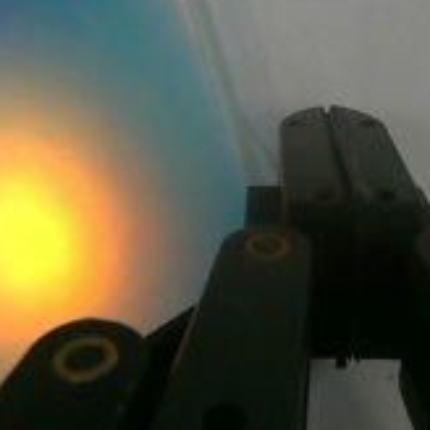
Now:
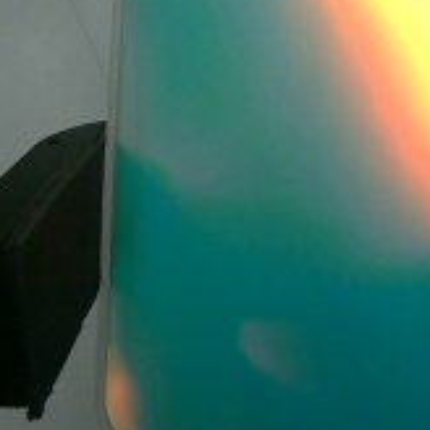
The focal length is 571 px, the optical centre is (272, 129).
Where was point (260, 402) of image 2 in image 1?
out of view
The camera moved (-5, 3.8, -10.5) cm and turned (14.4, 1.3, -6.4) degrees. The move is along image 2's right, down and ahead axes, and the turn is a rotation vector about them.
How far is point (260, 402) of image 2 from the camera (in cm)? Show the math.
In image 1: out of view, so can't triangulate
Depth ≈ 7.8 cm
